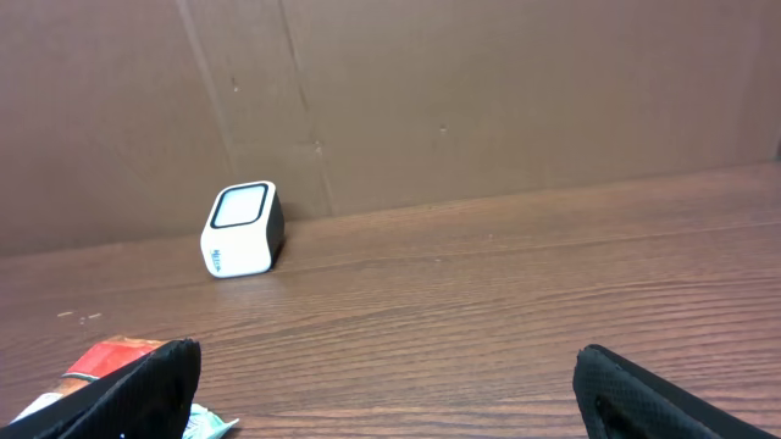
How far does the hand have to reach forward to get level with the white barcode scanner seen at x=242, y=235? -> 37.6 centimetres or so.
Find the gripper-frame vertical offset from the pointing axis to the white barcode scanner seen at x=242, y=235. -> Go 15.9 centimetres down.
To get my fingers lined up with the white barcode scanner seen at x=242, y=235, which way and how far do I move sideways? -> Something like 18.7 centimetres to the left.
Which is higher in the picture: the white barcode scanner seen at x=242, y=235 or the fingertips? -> In the picture, the white barcode scanner seen at x=242, y=235 appears higher than the fingertips.
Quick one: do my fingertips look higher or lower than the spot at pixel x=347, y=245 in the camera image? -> The fingertips are lower in the camera image.
